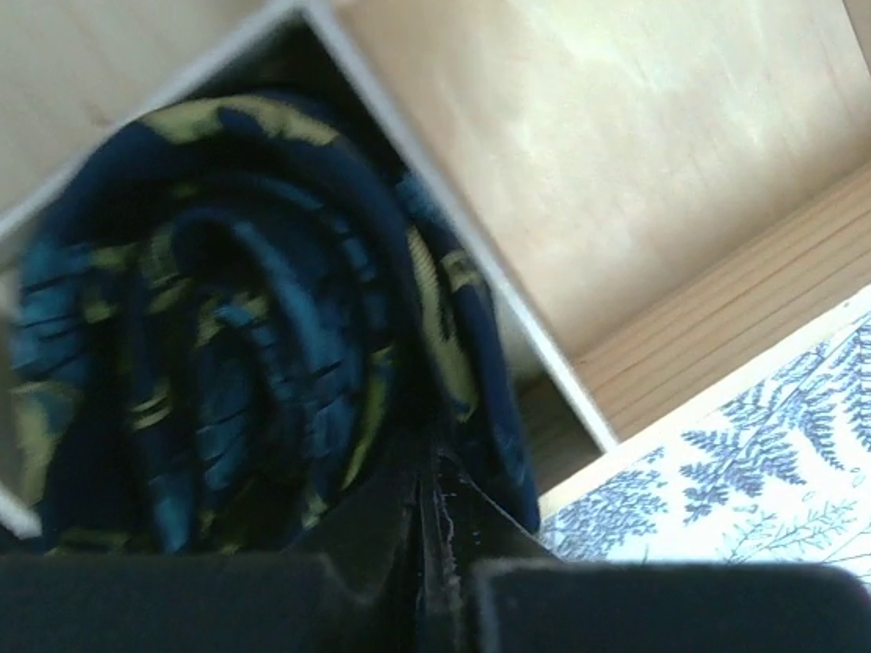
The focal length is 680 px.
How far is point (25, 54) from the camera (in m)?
0.150
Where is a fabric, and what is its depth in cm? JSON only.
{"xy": [256, 314], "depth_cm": 12.6}
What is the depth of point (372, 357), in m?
0.125
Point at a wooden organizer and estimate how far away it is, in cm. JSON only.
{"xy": [710, 151], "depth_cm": 17.6}
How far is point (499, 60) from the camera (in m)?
0.161
